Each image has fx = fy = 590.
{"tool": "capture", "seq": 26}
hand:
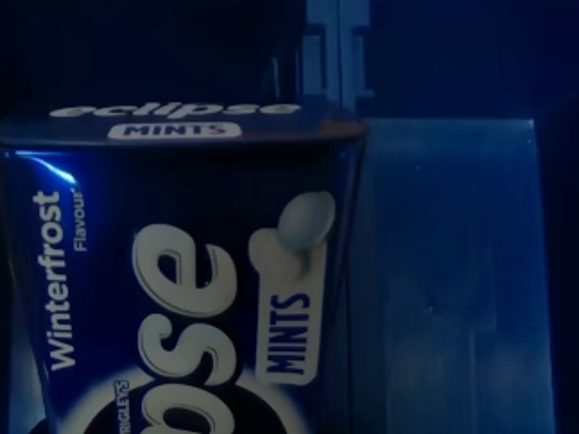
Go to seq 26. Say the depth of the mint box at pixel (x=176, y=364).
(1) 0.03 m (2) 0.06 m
2
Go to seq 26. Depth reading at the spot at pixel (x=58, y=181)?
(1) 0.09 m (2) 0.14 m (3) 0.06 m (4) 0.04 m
3
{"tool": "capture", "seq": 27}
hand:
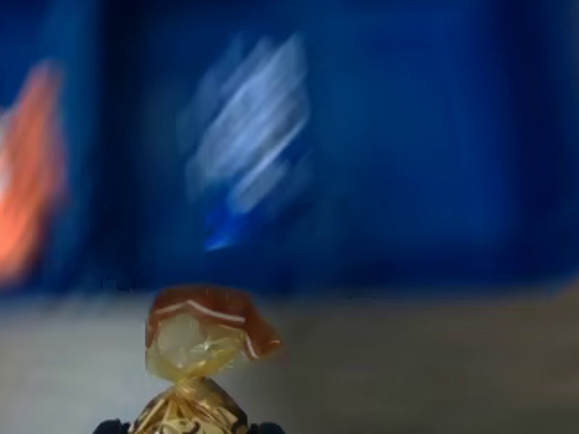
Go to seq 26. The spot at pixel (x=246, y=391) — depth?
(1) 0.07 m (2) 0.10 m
1
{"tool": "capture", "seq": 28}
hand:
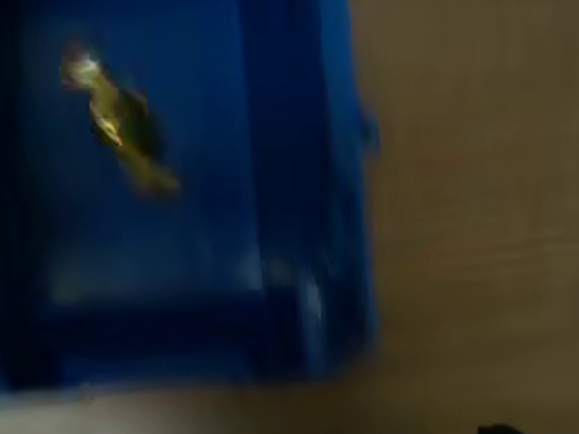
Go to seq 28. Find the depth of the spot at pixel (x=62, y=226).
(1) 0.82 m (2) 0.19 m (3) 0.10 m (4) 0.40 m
2
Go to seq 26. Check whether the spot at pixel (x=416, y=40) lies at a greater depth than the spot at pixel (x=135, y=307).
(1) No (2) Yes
2
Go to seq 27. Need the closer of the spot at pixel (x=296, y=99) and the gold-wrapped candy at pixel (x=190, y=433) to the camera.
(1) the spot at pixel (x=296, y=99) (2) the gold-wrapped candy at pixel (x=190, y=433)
2
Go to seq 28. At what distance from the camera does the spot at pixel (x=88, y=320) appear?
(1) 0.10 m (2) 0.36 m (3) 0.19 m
3
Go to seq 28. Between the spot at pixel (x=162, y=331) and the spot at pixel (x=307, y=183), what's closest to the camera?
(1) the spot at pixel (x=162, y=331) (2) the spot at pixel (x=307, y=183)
2
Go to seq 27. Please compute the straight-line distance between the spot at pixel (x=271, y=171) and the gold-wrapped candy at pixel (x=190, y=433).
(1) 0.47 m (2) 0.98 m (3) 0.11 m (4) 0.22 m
4
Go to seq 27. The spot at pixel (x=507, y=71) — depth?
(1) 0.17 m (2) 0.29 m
2
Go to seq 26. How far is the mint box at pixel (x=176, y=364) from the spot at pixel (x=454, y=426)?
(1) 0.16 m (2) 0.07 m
1
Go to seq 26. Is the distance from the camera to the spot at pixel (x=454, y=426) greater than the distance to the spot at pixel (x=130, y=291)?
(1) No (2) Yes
2
